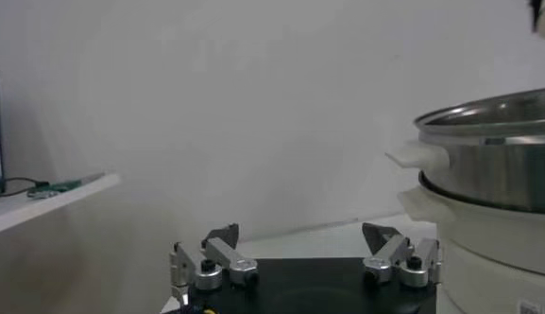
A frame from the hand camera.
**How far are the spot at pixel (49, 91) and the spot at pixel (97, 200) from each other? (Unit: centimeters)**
26.4 centimeters

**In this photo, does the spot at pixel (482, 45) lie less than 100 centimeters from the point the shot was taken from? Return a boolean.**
true

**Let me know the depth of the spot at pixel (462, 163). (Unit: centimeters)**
27.9 centimeters

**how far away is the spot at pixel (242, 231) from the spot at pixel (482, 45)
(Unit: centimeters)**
61.7 centimeters

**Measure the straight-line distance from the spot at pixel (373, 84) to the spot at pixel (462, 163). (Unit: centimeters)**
36.4 centimeters

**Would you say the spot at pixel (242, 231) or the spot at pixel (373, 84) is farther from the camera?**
the spot at pixel (242, 231)

